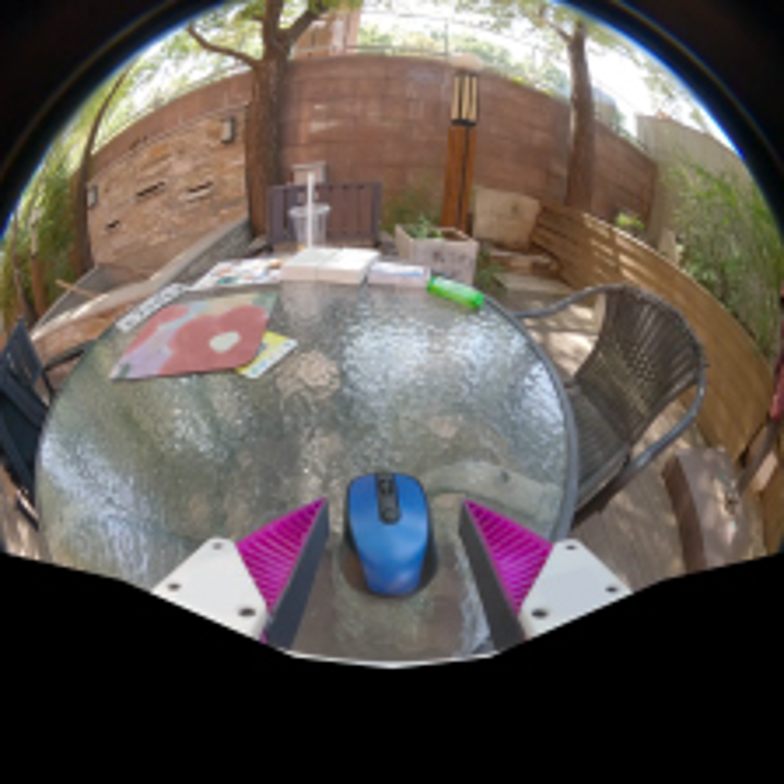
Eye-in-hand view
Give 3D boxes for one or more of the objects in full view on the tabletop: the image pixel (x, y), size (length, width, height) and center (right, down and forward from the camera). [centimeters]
1. blue computer mouse: [386, 519], [8.0, 5.3, 3.6], [-0.3, 9.2, 18.1] cm

